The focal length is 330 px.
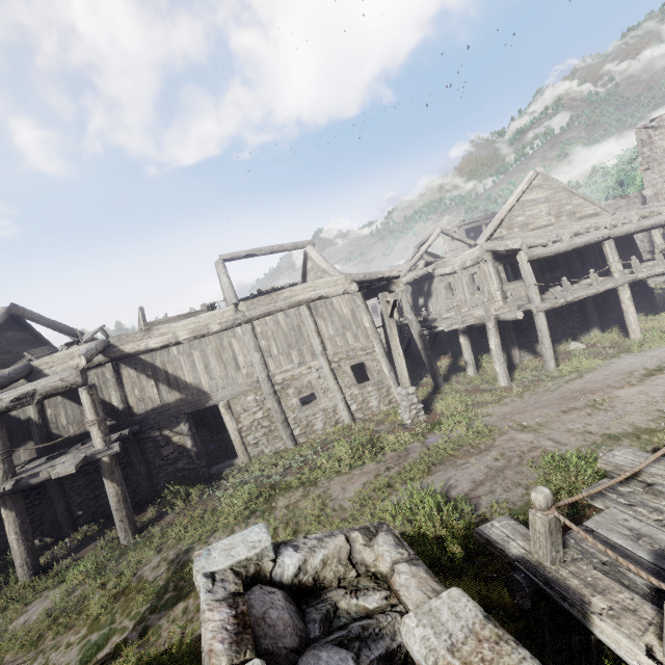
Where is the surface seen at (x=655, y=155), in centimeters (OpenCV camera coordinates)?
(2373, -1303, 2445)

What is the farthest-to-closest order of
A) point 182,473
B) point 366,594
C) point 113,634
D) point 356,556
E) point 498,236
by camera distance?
point 498,236 > point 182,473 > point 113,634 > point 356,556 > point 366,594

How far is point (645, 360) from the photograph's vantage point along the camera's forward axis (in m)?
11.9

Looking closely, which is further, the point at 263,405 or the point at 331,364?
the point at 331,364

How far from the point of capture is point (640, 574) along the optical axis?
252 centimetres

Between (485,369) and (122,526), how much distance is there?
15.5 m

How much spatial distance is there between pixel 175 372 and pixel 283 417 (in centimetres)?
424

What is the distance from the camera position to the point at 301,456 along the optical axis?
1153 centimetres

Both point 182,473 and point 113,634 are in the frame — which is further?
point 182,473

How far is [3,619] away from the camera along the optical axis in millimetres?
7223

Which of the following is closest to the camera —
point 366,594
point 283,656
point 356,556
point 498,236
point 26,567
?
point 283,656

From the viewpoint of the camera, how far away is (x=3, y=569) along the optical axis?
9172mm

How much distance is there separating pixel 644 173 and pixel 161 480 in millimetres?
36867

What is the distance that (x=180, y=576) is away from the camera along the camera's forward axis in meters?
7.00

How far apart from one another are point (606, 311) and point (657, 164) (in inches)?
643

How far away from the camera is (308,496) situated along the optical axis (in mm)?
8789

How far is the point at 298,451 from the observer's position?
12094mm

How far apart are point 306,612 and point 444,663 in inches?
34.3

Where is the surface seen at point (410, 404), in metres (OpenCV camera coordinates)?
(2.84, 2.61, 12.02)

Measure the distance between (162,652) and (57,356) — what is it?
956 cm

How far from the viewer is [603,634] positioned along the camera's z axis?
106 inches

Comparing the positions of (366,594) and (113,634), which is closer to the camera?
(366,594)

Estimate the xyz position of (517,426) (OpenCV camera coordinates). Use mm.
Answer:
(5338, 2707, 9570)
